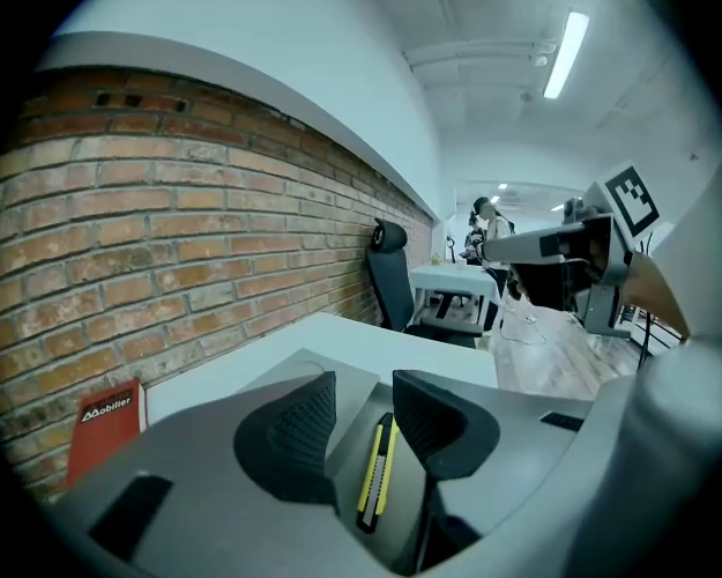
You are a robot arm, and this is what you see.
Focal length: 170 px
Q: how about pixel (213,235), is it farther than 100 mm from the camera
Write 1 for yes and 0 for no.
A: 1
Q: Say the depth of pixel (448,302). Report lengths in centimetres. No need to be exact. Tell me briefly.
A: Measured from the camera, pixel (448,302) is 106 cm away.
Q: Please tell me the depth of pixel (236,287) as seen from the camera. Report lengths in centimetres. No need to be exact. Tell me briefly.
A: The z-distance from the camera to pixel (236,287) is 39 cm.
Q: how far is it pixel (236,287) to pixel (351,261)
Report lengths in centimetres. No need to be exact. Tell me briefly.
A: Measured in 3D, the distance from pixel (236,287) to pixel (351,261) is 52 cm.
